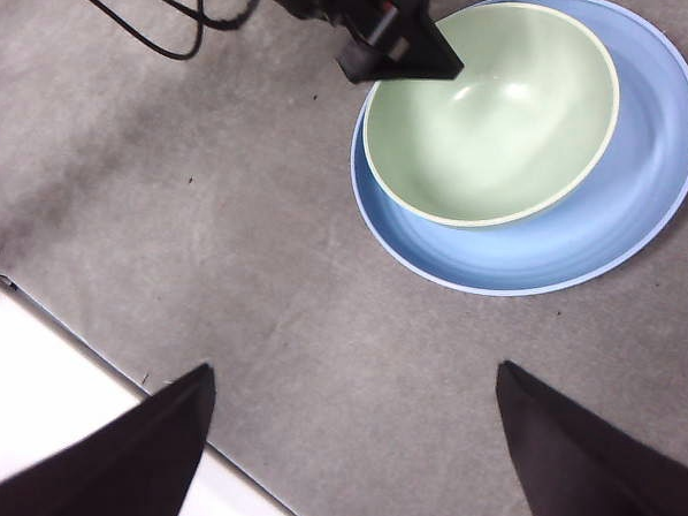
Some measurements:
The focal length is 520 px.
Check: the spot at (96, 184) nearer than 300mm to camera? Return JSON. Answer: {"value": false}
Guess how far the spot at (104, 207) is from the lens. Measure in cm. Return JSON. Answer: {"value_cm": 45.8}
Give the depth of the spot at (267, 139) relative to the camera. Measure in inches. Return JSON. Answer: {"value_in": 16.2}
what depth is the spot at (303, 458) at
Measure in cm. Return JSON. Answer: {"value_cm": 32.4}
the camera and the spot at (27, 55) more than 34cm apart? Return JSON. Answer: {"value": true}
